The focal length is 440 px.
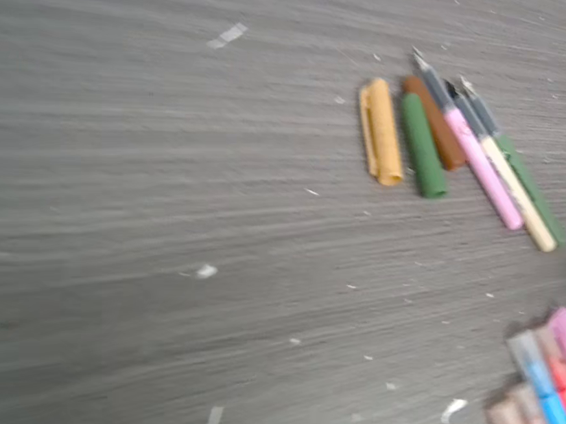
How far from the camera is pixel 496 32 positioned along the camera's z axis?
0.313 metres

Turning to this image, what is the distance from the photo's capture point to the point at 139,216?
0.700 feet

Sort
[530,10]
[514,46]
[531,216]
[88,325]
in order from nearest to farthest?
[88,325], [531,216], [514,46], [530,10]

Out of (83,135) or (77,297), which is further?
(83,135)

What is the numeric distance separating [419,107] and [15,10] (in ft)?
0.604

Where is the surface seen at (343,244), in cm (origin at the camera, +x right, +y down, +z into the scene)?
(3.2, 1.5, 22.5)

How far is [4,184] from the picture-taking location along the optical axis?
209mm

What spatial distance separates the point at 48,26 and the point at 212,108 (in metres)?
0.068

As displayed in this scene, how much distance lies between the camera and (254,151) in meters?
0.234

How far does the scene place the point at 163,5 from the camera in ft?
0.828

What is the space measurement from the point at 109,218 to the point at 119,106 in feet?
0.161

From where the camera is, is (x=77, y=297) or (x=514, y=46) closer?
(x=77, y=297)

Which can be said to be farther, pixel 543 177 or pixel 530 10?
pixel 530 10

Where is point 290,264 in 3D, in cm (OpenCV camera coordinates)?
(0.5, 2.4, 21.6)

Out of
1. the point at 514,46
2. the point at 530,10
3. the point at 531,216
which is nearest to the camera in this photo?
the point at 531,216

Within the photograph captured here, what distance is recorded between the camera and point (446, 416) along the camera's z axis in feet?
0.664

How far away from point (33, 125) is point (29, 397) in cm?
9.9

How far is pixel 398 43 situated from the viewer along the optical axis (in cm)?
28.4

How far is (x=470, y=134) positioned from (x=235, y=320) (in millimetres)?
174

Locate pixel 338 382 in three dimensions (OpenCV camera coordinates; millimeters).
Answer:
(26, 74, 201)

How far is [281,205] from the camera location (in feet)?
0.743

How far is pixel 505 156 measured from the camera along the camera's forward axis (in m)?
0.264

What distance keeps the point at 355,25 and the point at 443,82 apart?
0.209ft
